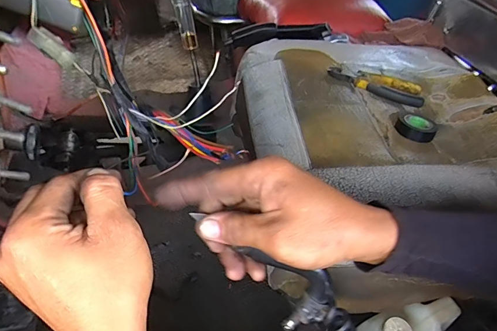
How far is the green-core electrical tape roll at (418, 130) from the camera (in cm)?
49.7
